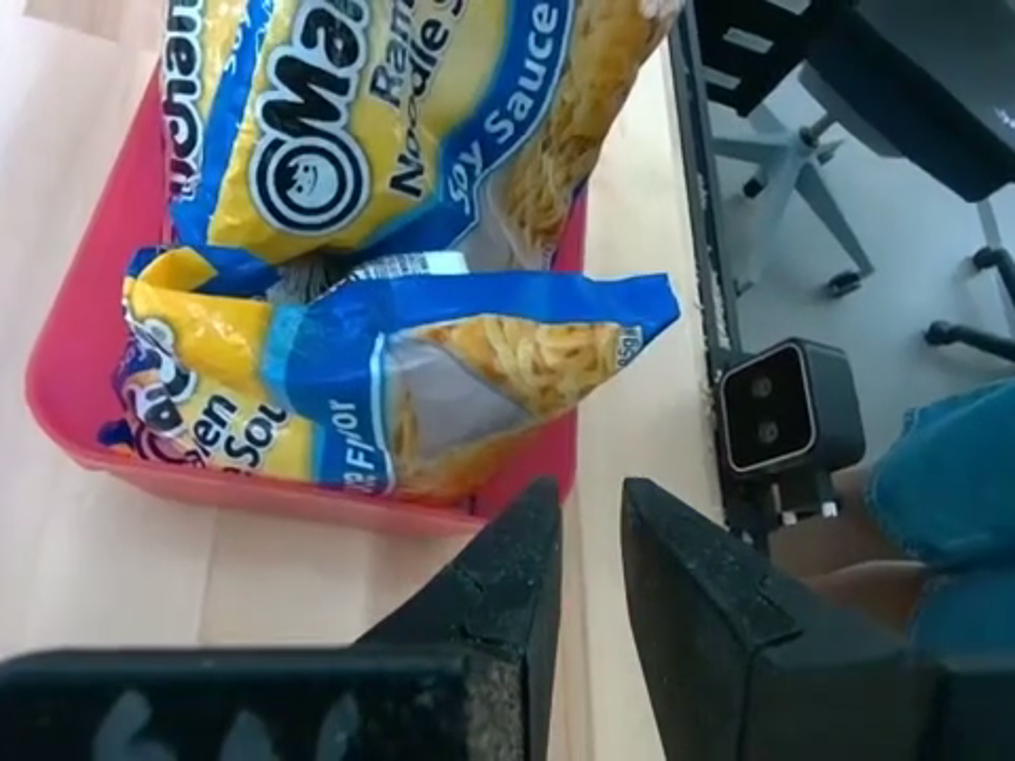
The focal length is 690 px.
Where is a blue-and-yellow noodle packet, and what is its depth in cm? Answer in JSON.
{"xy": [377, 390], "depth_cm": 12.8}
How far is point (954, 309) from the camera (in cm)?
181.6
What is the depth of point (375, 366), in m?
0.127
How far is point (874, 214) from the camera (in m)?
1.804
